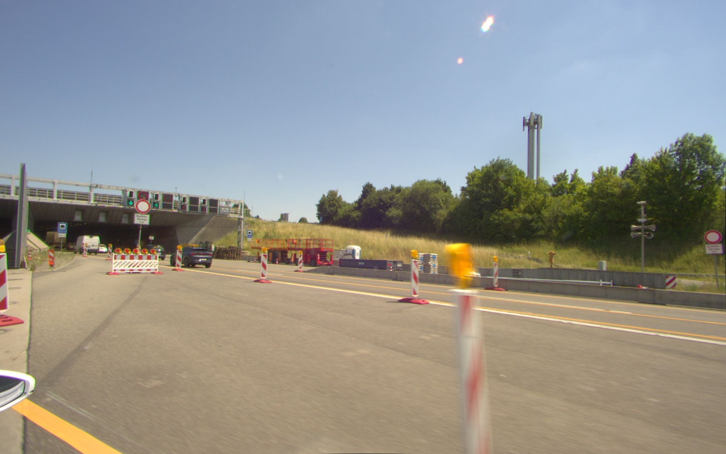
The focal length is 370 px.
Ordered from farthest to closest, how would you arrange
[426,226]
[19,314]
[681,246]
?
[426,226]
[681,246]
[19,314]

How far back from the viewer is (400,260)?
39532 millimetres

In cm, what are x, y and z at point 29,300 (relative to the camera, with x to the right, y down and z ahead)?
(-846, 162, 942)

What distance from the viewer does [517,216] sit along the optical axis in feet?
154

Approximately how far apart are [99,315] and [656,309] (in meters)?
16.1

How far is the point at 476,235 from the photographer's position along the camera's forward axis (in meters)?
52.1

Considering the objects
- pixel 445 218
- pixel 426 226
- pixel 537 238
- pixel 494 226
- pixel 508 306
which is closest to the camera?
pixel 508 306

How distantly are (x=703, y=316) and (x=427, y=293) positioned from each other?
865 centimetres

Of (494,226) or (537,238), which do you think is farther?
(494,226)

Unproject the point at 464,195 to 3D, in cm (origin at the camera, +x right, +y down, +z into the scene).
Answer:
(1552, -562, 5682)

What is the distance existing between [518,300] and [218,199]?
53.7m

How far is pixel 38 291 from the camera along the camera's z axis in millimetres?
11158

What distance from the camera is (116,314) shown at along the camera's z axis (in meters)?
7.89

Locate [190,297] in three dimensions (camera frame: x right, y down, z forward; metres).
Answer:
(-5.10, 1.82, 10.96)

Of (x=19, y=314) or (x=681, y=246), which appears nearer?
(x=19, y=314)

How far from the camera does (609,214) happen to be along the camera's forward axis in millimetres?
39339

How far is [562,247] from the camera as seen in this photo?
41.2m

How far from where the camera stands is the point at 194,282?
1596 centimetres

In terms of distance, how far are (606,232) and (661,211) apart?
5244mm

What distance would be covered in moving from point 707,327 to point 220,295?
13.2 m

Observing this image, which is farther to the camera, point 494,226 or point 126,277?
point 494,226

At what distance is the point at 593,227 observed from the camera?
1598 inches

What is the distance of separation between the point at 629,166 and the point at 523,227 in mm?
12413
